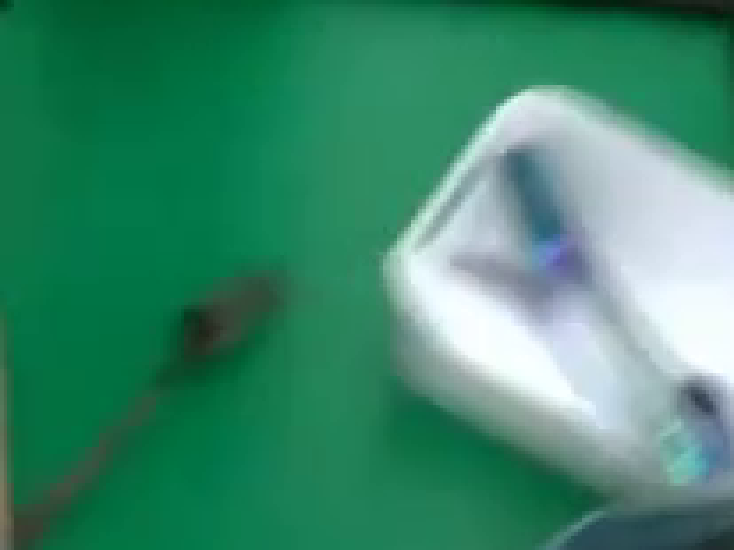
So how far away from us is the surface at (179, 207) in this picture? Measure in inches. Approximately 23.9 in.
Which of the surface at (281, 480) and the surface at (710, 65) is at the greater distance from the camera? The surface at (710, 65).
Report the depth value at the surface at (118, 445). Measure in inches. Approximately 21.2 in.
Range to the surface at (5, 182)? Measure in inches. Approximately 24.1 in.
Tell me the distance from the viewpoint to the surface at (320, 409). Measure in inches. Approximately 21.6 in.
